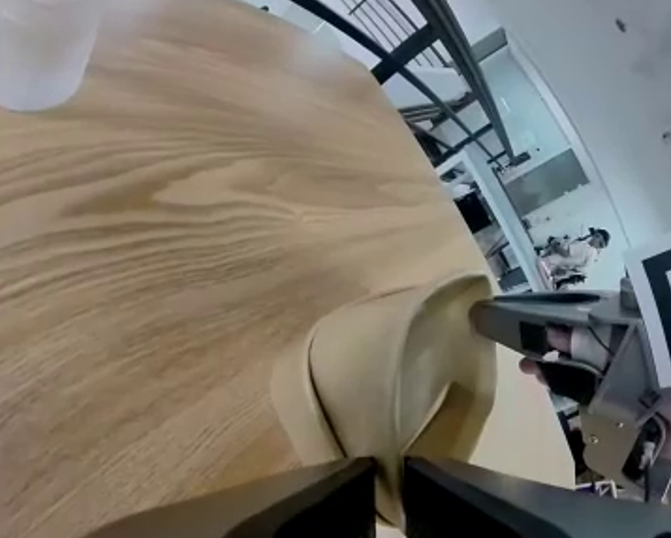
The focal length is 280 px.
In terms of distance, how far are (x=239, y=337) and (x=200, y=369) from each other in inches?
1.09

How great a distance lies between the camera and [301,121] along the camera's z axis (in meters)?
0.30

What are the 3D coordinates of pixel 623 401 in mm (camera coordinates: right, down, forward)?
(133, 58, 80)

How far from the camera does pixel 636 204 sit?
9.183ft

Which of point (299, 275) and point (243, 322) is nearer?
point (243, 322)

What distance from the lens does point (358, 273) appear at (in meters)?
0.24

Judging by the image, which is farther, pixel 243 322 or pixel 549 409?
pixel 549 409

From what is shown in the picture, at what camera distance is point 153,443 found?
97 mm

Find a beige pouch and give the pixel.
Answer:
[373, 373]

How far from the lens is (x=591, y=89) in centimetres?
291.5

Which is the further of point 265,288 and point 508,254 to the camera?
point 508,254

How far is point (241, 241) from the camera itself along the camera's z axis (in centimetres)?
17.9

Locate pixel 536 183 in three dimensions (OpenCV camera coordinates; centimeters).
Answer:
(384.0, -185.5, 469.7)

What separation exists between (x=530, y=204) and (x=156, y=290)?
6.30 metres

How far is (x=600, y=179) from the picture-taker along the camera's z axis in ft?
10.35

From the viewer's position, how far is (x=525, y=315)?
0.14 m

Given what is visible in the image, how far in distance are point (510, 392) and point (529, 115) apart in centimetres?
607.6

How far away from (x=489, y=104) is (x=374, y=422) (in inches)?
68.07
